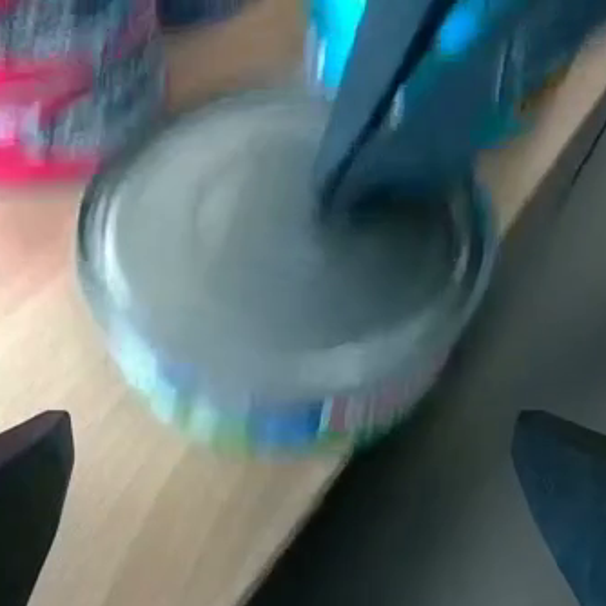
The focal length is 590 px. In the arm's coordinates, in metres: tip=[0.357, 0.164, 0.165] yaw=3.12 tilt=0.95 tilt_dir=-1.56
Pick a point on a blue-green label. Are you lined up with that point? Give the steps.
Blue-green label: pixel (256, 409)
Spot straight below the gripper: (294, 484)
Offset right in the picture ≈ -0.008 m
Offset up in the picture ≈ 0.013 m
Picture right, in the arm's axes = (cos(yaw), sin(yaw)) = (cos(3.12), sin(3.12)) = (-1.000, 0.022)
Picture up, in the arm's axes = (-sin(yaw), cos(yaw)) = (-0.022, -1.000)
Move = offset right × picture right + offset up × picture up = -0.008 × (-1.000, 0.022) + 0.013 × (-0.022, -1.000) = (0.008, -0.013) m
Target = tip + move = (0.357, 0.164) + (0.008, -0.013) = (0.365, 0.151) m
Length of the move = √(0.008² + (-0.013)²) = 0.015 m
Lined up (within 0.02 m)? 0.015 < 0.02, so yes
